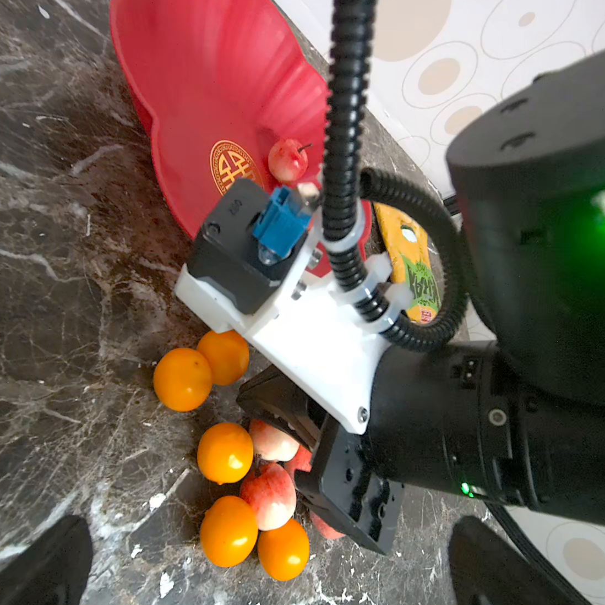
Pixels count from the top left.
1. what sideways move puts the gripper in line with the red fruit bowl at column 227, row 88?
About 3.4 centimetres left.
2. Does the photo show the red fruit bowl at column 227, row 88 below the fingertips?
No.
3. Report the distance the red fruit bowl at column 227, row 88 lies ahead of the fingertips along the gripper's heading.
30.1 centimetres from the fingertips.
